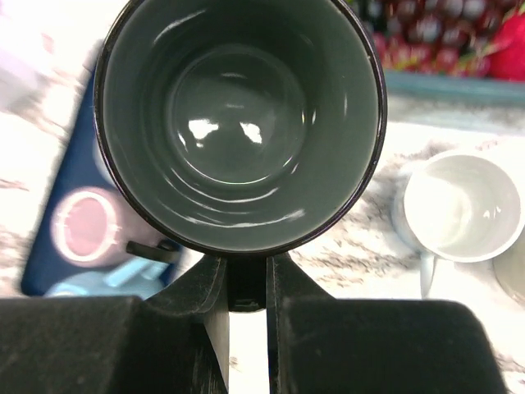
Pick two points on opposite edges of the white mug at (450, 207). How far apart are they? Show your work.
Physical size ≈ 8.7 cm
Edges: (423, 162), (481, 260)
Apparent size = √((481 - 423)² + (260 - 162)²) = 114 px
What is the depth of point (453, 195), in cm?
33.2
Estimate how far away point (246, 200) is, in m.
0.132
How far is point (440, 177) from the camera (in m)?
0.329
